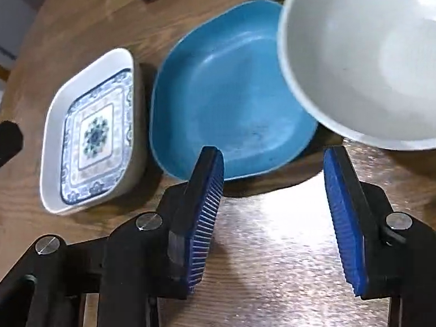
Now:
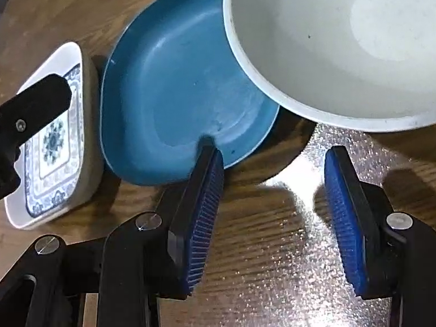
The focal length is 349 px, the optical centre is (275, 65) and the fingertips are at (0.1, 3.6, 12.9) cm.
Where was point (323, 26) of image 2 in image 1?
[358, 61]
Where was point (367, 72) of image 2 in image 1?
[391, 101]
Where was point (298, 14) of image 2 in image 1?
[338, 50]
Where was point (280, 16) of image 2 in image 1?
[323, 50]
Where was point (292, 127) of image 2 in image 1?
[323, 142]
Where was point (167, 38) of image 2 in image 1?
[215, 56]
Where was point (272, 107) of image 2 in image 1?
[310, 124]
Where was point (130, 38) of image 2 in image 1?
[180, 52]
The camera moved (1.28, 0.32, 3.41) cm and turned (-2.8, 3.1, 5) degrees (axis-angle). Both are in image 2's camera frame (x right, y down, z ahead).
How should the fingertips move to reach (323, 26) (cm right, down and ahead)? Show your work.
Match in image 1: (358, 61)
Lens distortion: small
Corrected for the turn = (358, 61) rotated by (2.8, -3.1, -5) degrees = (337, 38)
Parallax in x = 337 − 323 = 14 px
Pixels from centre = 337 − 275 = 62 px
Depth = (focal length × move right − pixels from centre × move ahead) ÷ parallax = (349 × 1.28 − 62 × 3.41) ÷ 14 = (446.72 − 211.42) ÷ 14 = 235.3 ÷ 14 = 16.8 cm
Right of the camera = (x − centre x) × depth ÷ focal length = (323 − 275) × 16.8 ÷ 349 = 2.3 cm
Down from the camera = (y − centre y) × depth ÷ focal length = (26 − 65) × 16.8 ÷ 349 = -1.9 cm
Offset = (right, down, depth) − fingertips = (2.3, -1.9, 16.8) − (0.1, 3.6, 12.9) = (2.2, -5.5, 3.9) cm
Between the fingers? no
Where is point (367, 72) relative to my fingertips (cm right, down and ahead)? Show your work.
Match in image 1: (391, 101)
Lens distortion: small
Corrected for the turn = (391, 101) rotated by (2.8, -3.1, -5) degrees = (372, 74)
Parallax in x = 372 − 367 = 5 px, too small to triangulate
Estimated depth ≈ 16.2 cm
Right of the camera = (x − centre x) × depth ÷ focal length = (367 − 275) × 16.2 ÷ 349 = 4.3 cm
Down from the camera = (y − centre y) × depth ÷ focal length = (72 − 65) × 16.2 ÷ 349 = 0.3 cm
Offset = (right, down, depth) − fingertips = (4.3, 0.3, 16.2) − (0.1, 3.6, 12.9) = (4.2, -3.3, 3.3) cm
Between the fingers? no
